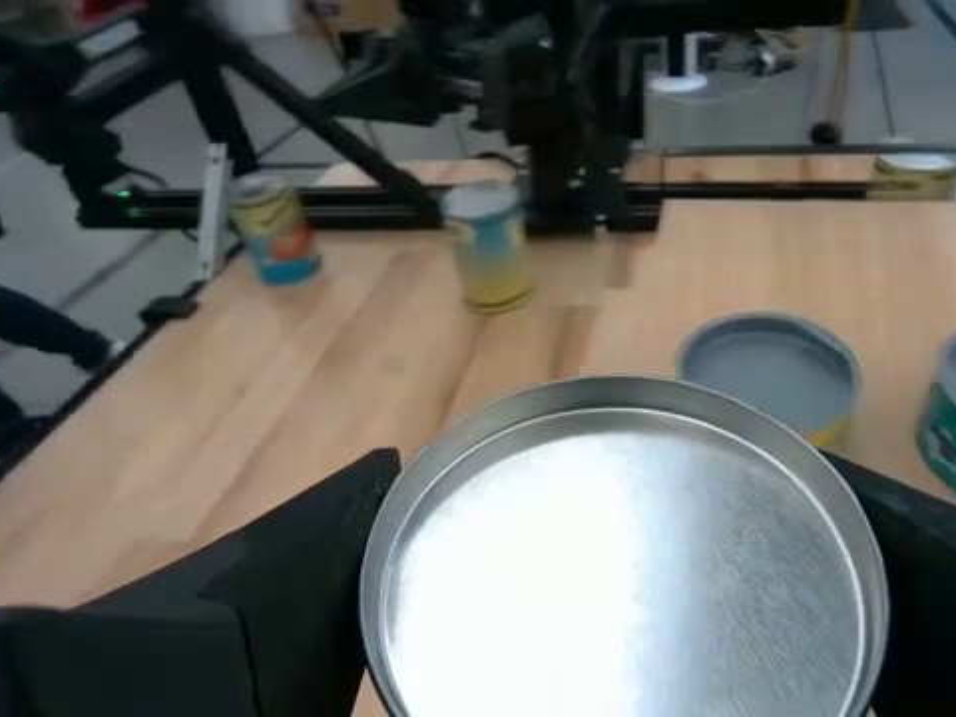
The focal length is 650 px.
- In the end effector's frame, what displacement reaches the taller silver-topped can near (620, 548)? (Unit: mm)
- 1 millimetre right, 4 millimetres down, 16 millimetres back.
